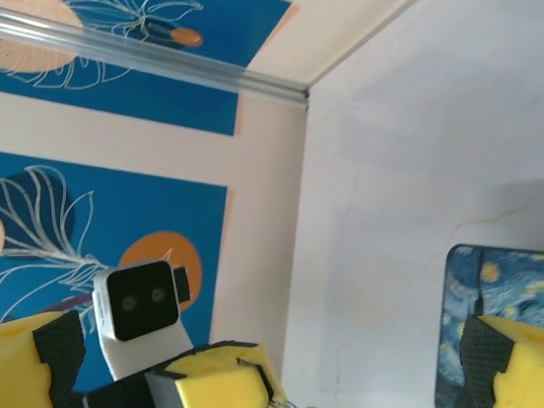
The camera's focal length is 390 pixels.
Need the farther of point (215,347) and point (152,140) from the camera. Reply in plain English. Point (152,140) is more distant.
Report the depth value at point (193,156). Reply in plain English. Looks like 31.0 in.
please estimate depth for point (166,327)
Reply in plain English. Point (166,327) sits about 9.3 in away.
